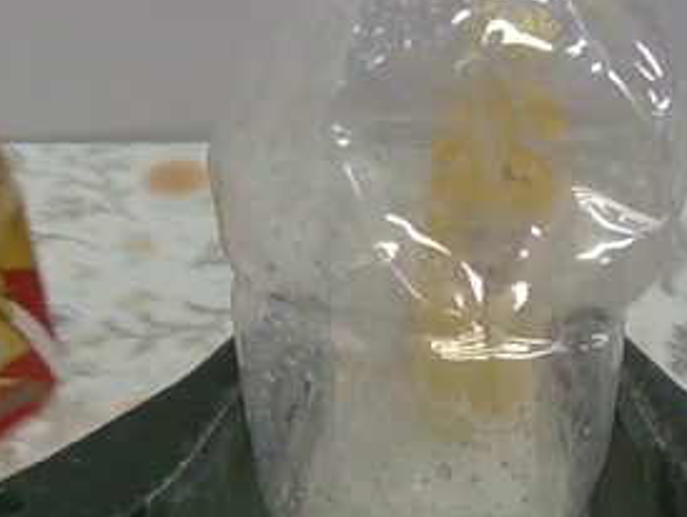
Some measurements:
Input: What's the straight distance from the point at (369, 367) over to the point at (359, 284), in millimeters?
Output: 7 mm
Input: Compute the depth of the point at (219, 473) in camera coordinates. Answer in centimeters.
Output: 9.3 cm
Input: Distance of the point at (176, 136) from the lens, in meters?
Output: 0.683 m
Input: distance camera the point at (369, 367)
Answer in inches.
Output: 3.2 in
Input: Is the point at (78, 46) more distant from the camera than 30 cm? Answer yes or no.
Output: Yes
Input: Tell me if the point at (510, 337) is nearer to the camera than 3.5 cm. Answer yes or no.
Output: No
